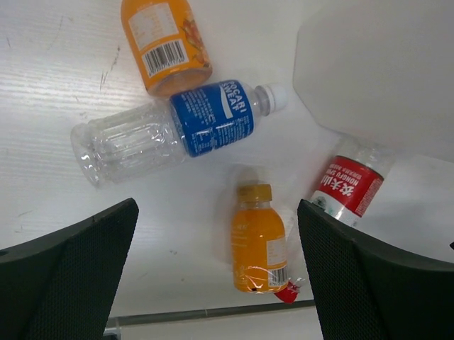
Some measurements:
Can you tell me the distance from the gripper's fingers to the orange bottle @ x=259, y=251? A rough figure will do.
6 inches.

